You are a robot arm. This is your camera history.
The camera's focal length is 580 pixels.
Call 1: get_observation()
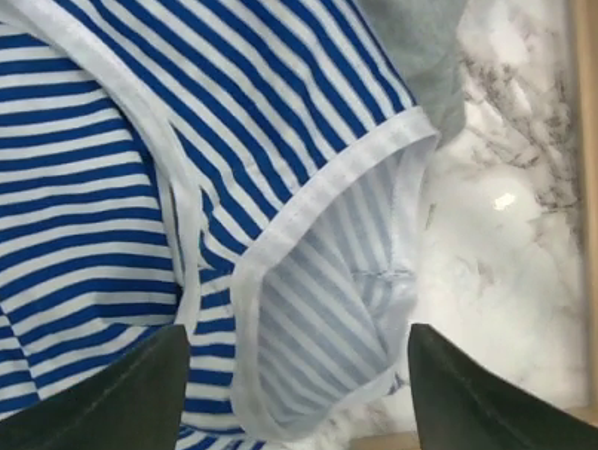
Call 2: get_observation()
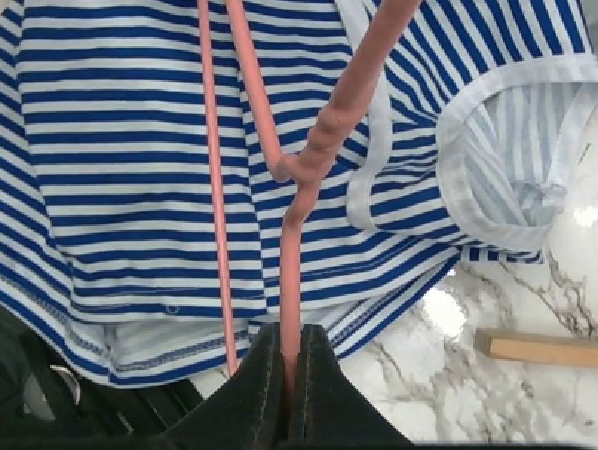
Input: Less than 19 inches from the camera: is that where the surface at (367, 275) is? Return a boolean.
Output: True
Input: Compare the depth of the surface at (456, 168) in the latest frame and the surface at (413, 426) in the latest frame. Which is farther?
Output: I'd go with the surface at (413, 426) in the latest frame.
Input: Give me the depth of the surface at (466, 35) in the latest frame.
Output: Somewhere near 11.5 inches.
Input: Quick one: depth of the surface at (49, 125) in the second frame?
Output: That's 10.9 inches.
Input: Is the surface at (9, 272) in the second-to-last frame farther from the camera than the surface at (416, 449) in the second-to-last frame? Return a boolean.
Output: False
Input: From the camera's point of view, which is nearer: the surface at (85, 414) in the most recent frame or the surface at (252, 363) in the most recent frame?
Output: The surface at (252, 363) in the most recent frame is closer.
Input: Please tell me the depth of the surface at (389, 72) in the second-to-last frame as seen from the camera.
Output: 8.7 inches.
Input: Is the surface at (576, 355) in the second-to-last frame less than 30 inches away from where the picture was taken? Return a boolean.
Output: True
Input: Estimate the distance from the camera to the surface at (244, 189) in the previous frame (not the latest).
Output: Around 8.6 inches.
